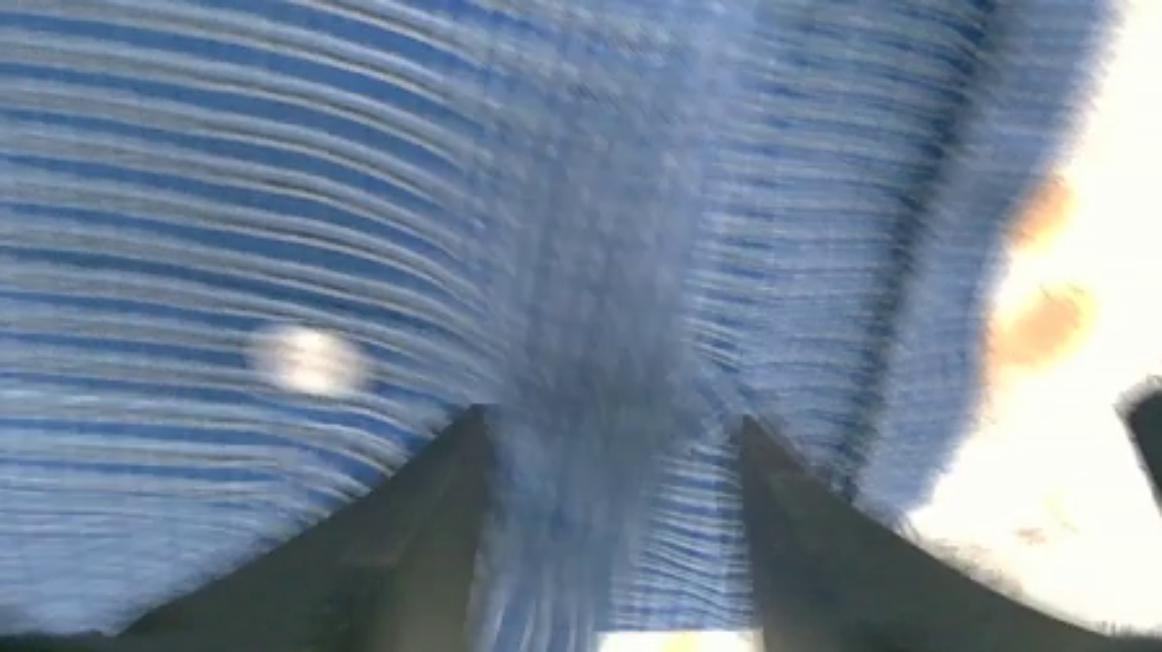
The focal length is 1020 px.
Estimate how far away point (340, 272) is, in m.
0.239
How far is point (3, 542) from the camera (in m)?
0.249
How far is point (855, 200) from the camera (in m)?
0.269
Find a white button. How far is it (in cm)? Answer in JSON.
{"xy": [304, 358], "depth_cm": 24.6}
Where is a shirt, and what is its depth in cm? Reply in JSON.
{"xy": [324, 65], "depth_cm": 21.8}
